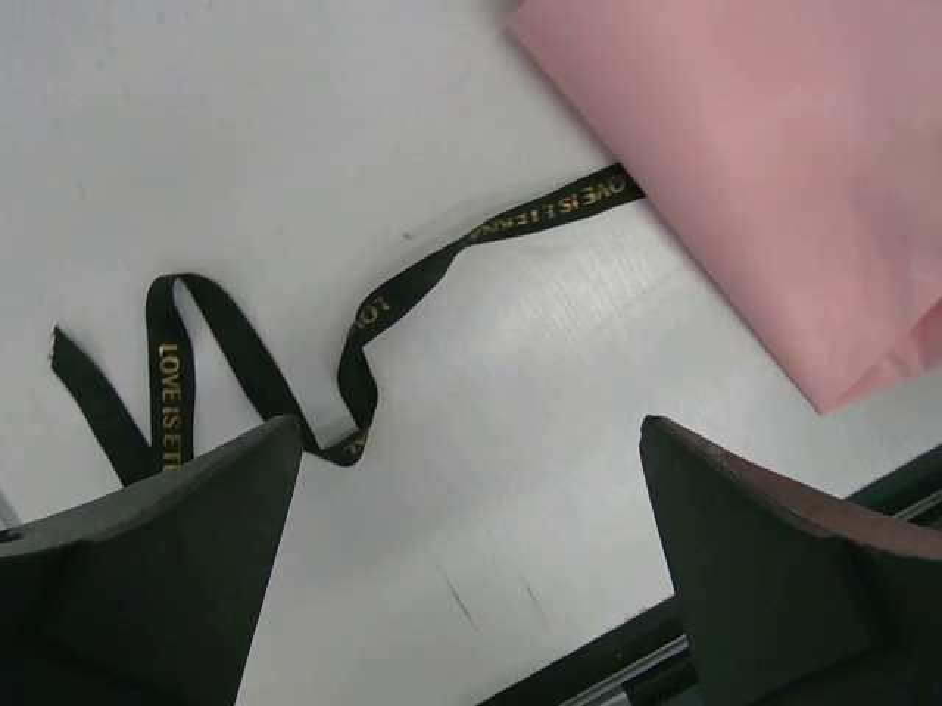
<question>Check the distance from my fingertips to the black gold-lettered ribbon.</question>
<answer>9.3 inches</answer>
